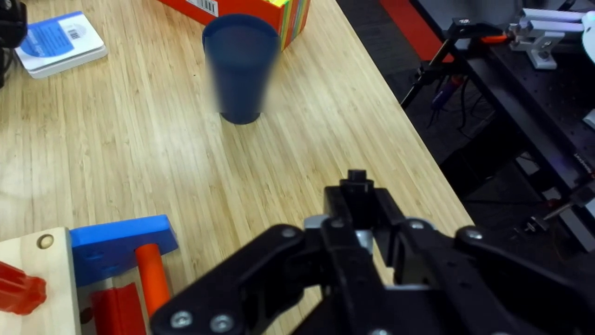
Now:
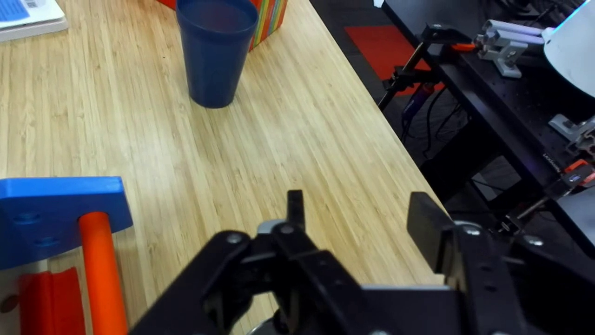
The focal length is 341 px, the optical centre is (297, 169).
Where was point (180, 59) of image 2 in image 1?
[209, 75]
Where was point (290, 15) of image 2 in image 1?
[313, 15]
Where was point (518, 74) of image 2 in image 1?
[554, 65]
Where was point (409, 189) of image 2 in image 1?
[432, 194]
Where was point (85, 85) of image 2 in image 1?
[127, 111]
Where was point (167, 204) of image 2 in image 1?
[205, 222]
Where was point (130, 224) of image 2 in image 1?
[176, 247]
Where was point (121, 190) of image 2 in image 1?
[167, 226]
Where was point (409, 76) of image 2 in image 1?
[435, 70]
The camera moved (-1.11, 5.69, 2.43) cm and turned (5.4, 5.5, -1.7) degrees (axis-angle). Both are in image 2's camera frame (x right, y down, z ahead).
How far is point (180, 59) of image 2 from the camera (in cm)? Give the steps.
In image 1: (209, 75)
Lens distortion: small
Without the rotation = (209, 75) rotated by (-5.4, -5.5, 1.7) degrees = (178, 104)
Parallax in y = 104 − 59 = 45 px
Pixels from centre = 104 − 169 = -65 px
Depth = (focal length × move down − pixels from centre × move ahead) / parallax = (341 × 5.69 − (-65) × 2.43) / 45 = (1940.29 − (-157.95)) / 45 = 2098.24 / 45 = 46.6 cm
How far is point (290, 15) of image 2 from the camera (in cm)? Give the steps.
In image 1: (313, 15)
Lens distortion: small
Without the rotation = (313, 15) rotated by (-5.4, -5.5, 1.7) degrees = (284, 52)
Parallax in y = 52 − 15 = 37 px
Pixels from centre = 52 − 169 = -117 px
Depth = (focal length × move down − pixels from centre × move ahead) / parallax = (341 × 5.69 − (-117) × 2.43) / 37 = (1940.29 − (-284.31)) / 37 = 2224.6 / 37 = 60.1 cm
